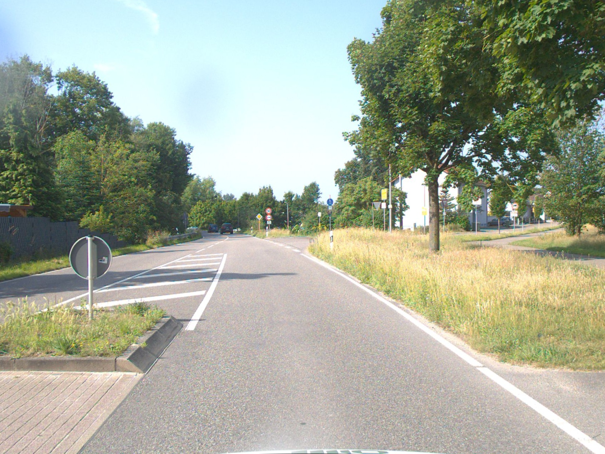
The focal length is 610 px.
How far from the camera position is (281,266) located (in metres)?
18.9

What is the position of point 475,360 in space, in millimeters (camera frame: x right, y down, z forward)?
(1845, 1360, 6519)

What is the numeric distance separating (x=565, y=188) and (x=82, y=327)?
104 feet

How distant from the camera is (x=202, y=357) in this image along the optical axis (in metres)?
6.58

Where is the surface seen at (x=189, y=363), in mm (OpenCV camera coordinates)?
(-1169, 1341, 6320)

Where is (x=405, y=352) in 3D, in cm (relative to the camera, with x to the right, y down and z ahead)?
(115, 133, 683)

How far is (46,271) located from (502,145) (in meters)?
15.3

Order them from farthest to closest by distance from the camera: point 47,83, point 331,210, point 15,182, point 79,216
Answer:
point 331,210
point 47,83
point 79,216
point 15,182

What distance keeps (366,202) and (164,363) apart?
58726 mm

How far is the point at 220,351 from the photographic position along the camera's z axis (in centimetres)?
688

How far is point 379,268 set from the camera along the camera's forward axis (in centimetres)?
1472

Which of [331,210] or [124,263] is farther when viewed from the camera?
[331,210]

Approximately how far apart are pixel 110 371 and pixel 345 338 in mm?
2968

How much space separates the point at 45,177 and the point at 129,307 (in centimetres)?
2392

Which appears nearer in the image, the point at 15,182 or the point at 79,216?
the point at 15,182

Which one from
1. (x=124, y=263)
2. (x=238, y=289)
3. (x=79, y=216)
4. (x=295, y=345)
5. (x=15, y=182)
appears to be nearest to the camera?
(x=295, y=345)

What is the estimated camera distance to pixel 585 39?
20.9 feet

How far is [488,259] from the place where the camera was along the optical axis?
14.9 metres

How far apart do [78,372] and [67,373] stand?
98 millimetres

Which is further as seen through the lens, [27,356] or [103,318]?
[103,318]

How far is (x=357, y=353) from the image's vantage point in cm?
679

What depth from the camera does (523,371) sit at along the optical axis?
5966 millimetres

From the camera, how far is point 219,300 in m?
10.8
